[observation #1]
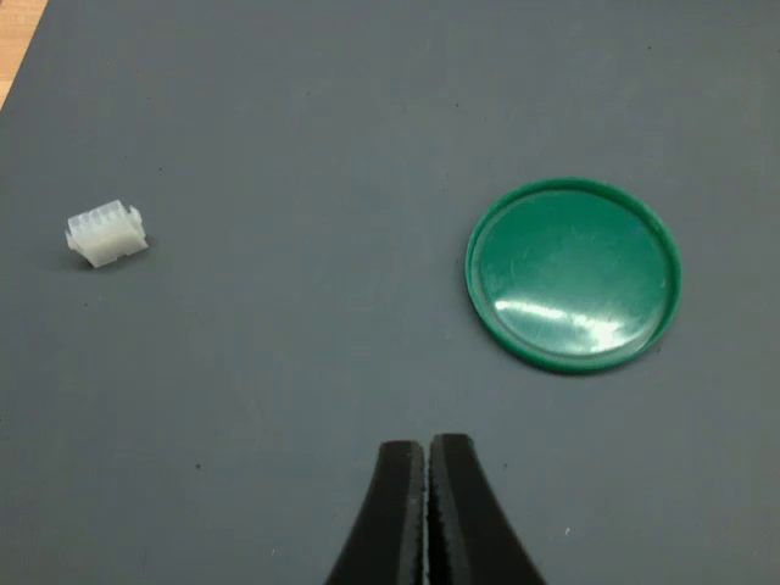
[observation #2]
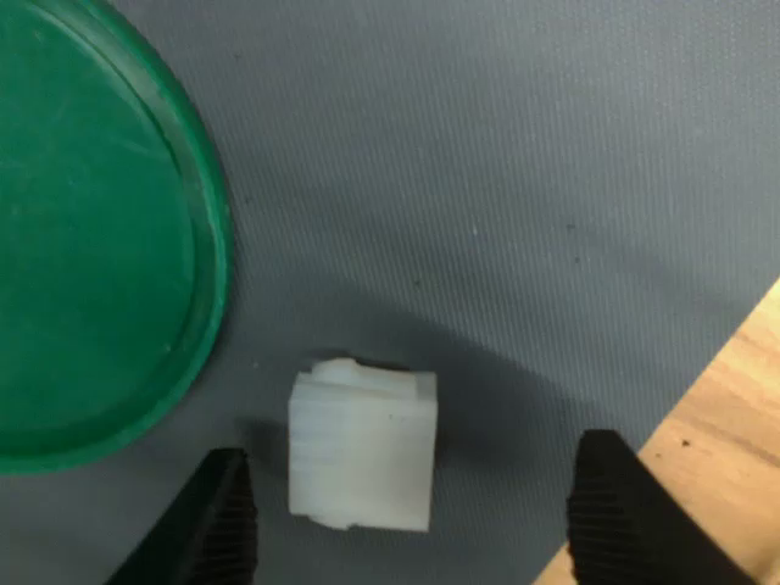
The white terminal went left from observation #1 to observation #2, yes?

no

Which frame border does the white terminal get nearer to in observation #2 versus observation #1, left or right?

right

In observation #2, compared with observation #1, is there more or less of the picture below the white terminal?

less

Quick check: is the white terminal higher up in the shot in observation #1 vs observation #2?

yes

